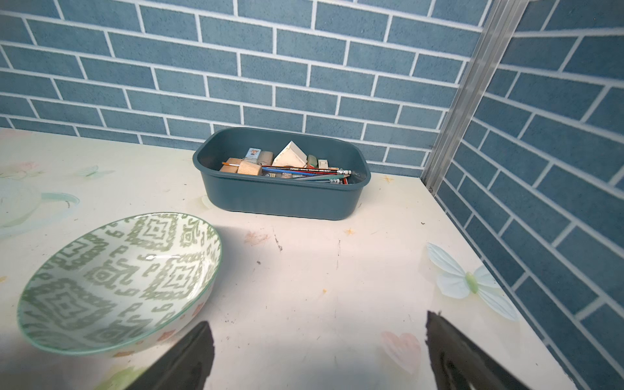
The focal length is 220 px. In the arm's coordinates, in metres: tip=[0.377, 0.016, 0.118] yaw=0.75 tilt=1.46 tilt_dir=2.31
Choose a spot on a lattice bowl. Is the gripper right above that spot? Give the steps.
Lattice bowl: pixel (122, 287)
Going straight down, the gripper lands: below the picture
Error right in the picture ≈ -0.165 m
Error up in the picture ≈ 0.072 m
Picture right, in the arm's axes = (cos(yaw), sin(yaw)) = (cos(0.75), sin(0.75)) = (0.732, 0.682)
Picture up, in the arm's axes = (-sin(yaw), cos(yaw)) = (-0.682, 0.732)
Move = error right * picture right + error up * picture up = -0.165 * (0.732, 0.682) + 0.072 * (-0.682, 0.732) = (-0.170, -0.060) m
New position = tip + move = (0.377, 0.016) + (-0.170, -0.060) = (0.207, -0.044) m
Distance to move = sqrt((-0.170)^2 + (-0.060)^2) = 0.180 m
Lined up (within 0.02 m)? 0.180 >= 0.02, so no
